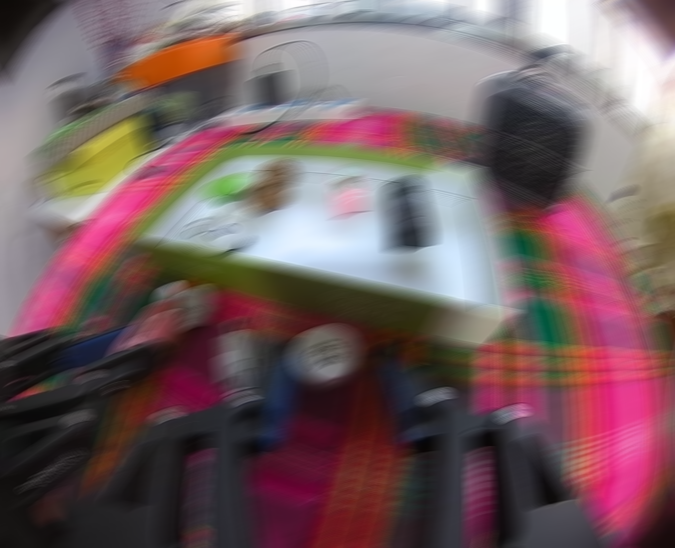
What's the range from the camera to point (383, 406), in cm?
about 11.0 cm
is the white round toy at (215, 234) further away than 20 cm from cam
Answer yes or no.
no
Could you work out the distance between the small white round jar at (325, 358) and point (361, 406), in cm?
about 3.0 cm
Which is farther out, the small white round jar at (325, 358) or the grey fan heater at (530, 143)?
the grey fan heater
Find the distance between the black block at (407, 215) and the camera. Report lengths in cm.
about 16.3 cm
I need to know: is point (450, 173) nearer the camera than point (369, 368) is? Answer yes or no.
no
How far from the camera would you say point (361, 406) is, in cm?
about 11.0 cm
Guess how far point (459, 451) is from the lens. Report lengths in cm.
about 5.2 cm
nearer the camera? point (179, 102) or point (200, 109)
point (179, 102)
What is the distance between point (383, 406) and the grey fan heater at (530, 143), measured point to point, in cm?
about 24.6 cm
